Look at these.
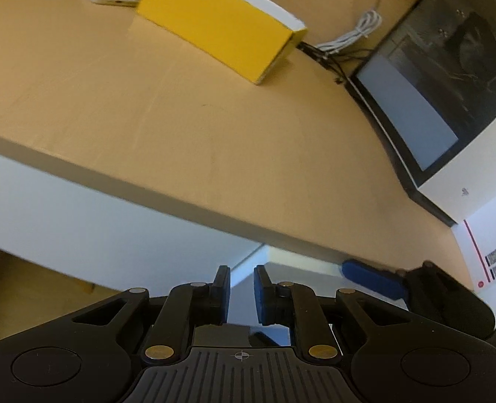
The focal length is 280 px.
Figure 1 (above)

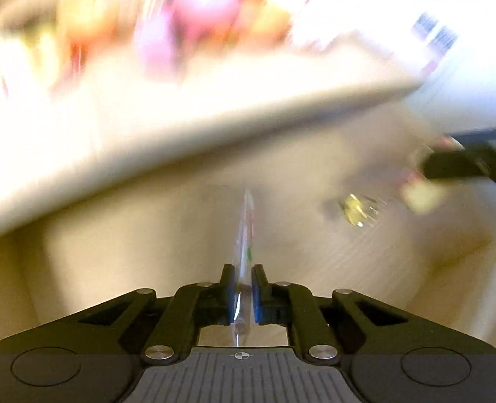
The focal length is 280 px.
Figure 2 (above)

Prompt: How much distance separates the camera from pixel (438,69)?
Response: 24.0 centimeters.

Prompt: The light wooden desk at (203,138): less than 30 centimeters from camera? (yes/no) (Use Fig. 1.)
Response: Yes.

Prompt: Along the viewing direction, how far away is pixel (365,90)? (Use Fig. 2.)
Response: 20.8 centimeters.

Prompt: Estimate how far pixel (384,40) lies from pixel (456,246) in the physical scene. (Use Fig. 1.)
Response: 47.8 centimeters.

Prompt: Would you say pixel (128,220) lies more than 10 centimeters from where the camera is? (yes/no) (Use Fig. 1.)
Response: Yes.

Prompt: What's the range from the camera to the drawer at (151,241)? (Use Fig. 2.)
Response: 22.3 centimeters.

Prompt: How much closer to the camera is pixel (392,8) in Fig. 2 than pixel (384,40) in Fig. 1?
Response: 26.5 centimeters.

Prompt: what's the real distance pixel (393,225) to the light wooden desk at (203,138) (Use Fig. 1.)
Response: 23.4 centimeters.

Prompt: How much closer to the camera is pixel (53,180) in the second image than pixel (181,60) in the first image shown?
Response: 13.7 centimeters.

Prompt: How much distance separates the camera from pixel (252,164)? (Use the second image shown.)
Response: 28.5 centimeters.

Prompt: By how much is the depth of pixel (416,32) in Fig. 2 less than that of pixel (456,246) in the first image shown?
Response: 19.0 centimeters.

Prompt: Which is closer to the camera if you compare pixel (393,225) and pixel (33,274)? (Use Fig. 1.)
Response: Pixel (393,225).

